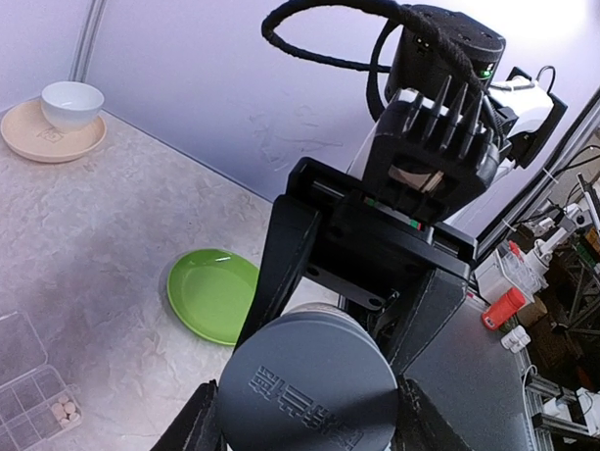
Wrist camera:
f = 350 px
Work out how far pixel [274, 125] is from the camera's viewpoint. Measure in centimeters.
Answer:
approx. 67.5 centimeters
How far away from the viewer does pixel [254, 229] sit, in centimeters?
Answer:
approx. 58.7 centimeters
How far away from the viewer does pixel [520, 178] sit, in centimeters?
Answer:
approx. 63.2 centimeters
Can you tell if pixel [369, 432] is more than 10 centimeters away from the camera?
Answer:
no
